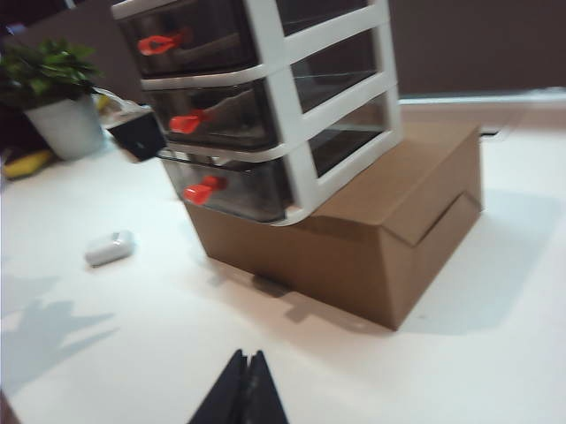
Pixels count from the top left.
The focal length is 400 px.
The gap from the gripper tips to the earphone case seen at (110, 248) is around 44 cm.
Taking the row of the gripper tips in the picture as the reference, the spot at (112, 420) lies below it.
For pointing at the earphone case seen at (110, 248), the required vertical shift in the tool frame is down.
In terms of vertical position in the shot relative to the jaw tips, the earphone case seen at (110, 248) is further up.
